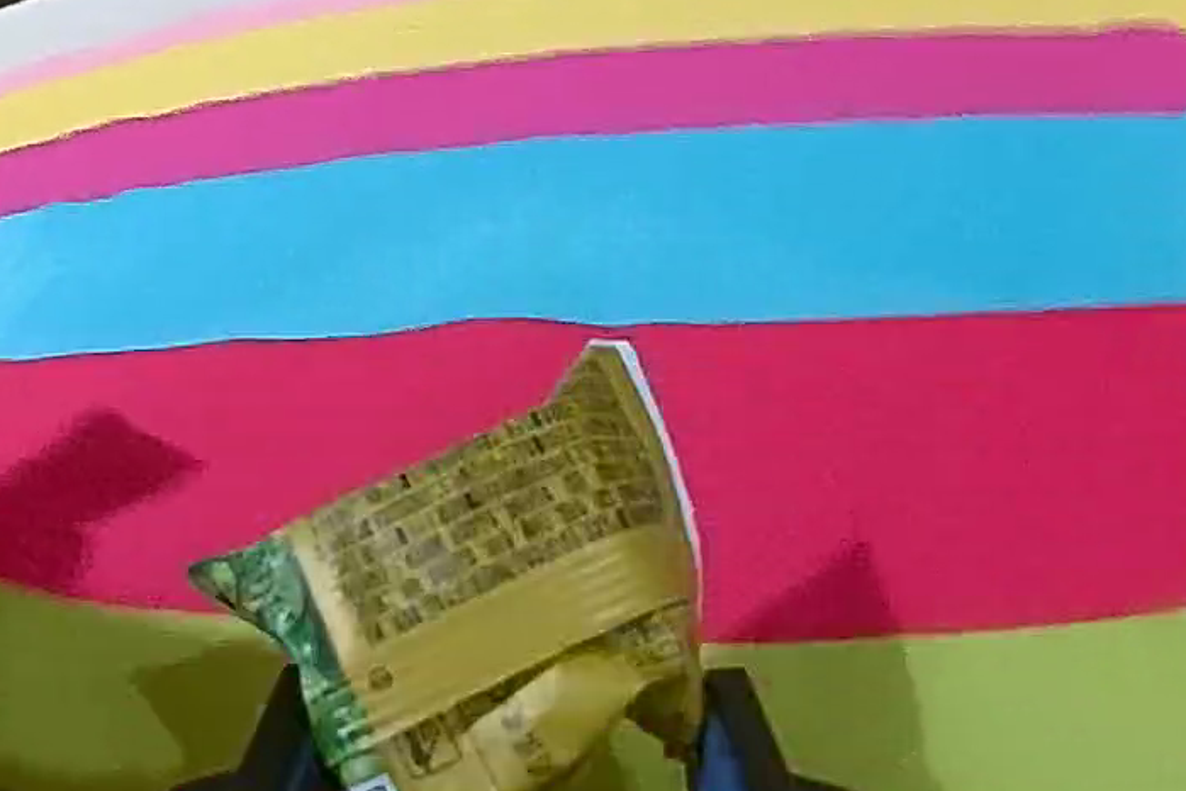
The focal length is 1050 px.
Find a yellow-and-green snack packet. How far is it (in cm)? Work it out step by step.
Location: (501, 598)
Endpoints: (310, 727), (693, 523)
Apparent span = √((693 - 310)² + (727 - 523)²) = 434 px
Actual span ≈ 4.6 cm
Distance from the camera = focal length · actual span / apparent span = 1050 · 4.6 / 434 = 11.1 cm
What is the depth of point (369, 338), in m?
0.207
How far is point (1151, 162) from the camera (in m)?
0.191
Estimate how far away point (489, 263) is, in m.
0.213
